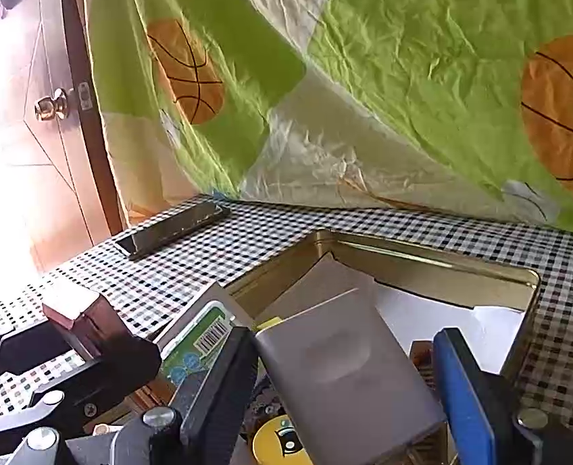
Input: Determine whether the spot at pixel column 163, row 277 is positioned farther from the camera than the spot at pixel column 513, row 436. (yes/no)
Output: yes
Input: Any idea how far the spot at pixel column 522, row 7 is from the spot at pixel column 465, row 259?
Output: 0.230 m
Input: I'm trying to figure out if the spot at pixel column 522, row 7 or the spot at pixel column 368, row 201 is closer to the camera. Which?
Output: the spot at pixel column 522, row 7
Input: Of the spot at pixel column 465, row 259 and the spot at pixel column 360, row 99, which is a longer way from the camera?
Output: the spot at pixel column 360, row 99
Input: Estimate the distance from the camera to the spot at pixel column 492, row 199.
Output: 0.399 m
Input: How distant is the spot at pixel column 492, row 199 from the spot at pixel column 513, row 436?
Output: 0.383 m
